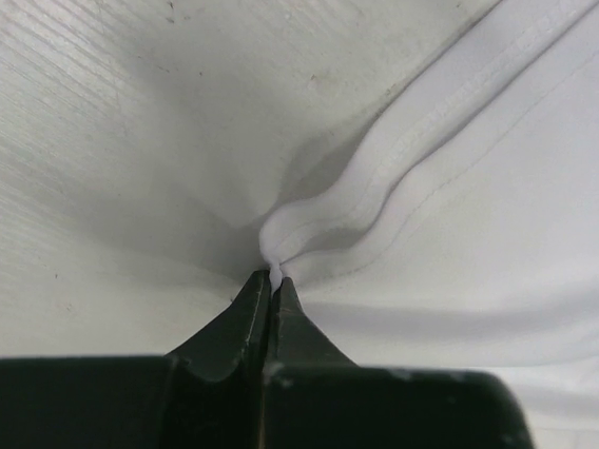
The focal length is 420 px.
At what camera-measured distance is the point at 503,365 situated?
217 mm

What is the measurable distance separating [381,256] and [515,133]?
5.9 cm

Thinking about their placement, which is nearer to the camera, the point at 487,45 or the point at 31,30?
the point at 31,30

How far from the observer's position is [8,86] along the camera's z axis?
0.10m

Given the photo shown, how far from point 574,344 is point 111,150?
23.8cm

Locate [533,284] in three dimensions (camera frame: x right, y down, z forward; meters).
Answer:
(0.101, 0.026, 0.180)

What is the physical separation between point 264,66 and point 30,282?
4.01 inches

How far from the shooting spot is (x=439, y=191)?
14.1 centimetres

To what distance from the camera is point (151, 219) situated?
12.7 centimetres

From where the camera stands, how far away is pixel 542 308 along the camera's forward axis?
19.2cm

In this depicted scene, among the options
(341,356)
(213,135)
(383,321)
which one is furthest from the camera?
(383,321)

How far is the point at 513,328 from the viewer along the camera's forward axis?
198 mm

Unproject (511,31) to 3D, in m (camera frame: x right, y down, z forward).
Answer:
(0.058, -0.052, 0.115)

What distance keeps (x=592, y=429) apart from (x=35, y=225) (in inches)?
14.30

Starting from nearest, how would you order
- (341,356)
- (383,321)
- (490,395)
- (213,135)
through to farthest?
(490,395) < (341,356) < (213,135) < (383,321)

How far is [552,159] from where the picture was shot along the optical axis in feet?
0.47

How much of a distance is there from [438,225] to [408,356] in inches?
3.05

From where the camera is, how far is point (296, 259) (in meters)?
0.15

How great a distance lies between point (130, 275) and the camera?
0.451 feet

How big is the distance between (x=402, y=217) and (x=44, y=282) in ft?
0.40

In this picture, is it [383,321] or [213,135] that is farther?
[383,321]

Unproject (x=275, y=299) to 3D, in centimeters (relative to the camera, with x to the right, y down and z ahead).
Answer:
(-0.7, 2.1, 11.6)
